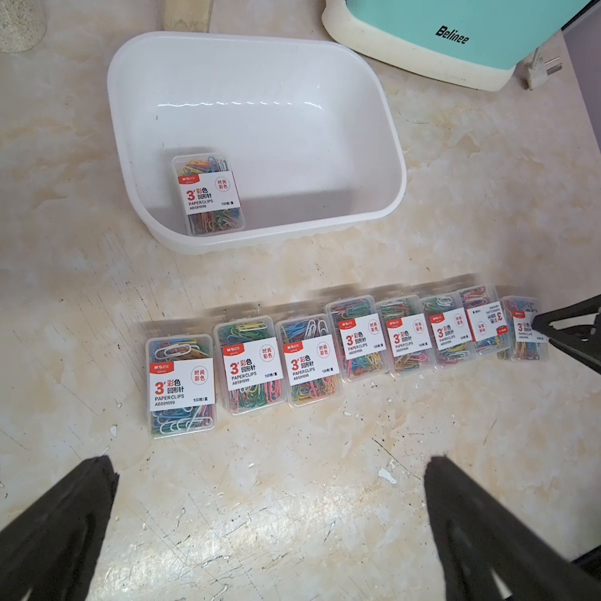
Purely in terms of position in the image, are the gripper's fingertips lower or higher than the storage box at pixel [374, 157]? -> Lower.
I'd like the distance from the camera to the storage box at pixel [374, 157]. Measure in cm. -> ~33.3 cm.
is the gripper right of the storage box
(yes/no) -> No.
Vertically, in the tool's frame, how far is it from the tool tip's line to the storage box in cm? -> Up 4.8 cm.
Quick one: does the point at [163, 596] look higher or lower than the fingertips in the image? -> Lower.
